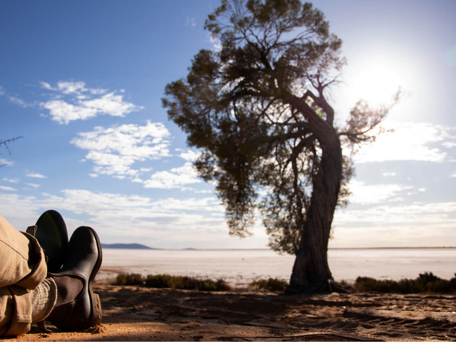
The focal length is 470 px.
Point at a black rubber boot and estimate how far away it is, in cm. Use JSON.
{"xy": [78, 283], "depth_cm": 111.4}
